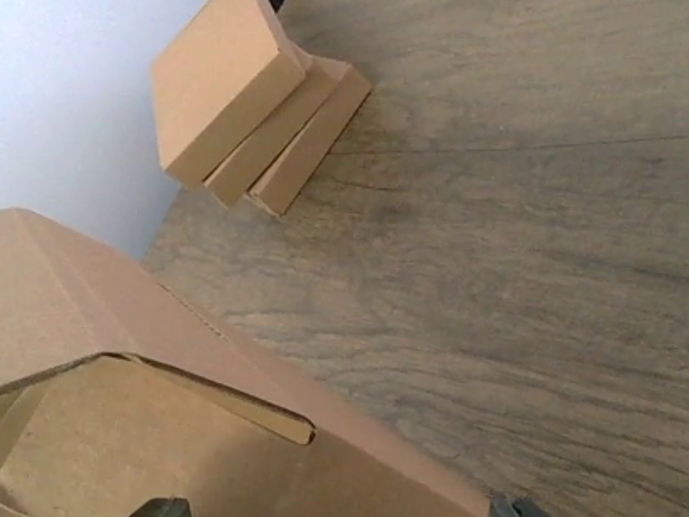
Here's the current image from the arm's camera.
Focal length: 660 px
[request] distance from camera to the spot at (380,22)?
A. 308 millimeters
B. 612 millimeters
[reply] B. 612 millimeters
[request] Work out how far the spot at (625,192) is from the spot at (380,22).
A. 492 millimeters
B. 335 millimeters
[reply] B. 335 millimeters
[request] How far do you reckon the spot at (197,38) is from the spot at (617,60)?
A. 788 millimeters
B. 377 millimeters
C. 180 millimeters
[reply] B. 377 millimeters
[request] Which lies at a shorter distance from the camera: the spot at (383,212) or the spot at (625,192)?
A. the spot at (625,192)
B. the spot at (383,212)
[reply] A. the spot at (625,192)
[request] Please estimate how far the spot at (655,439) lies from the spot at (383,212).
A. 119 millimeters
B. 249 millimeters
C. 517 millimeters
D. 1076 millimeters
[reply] B. 249 millimeters
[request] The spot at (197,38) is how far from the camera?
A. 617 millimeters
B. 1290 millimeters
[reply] A. 617 millimeters
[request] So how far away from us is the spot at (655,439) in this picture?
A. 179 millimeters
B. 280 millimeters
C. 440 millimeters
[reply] B. 280 millimeters
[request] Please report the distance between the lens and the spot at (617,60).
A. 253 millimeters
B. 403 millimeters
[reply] B. 403 millimeters
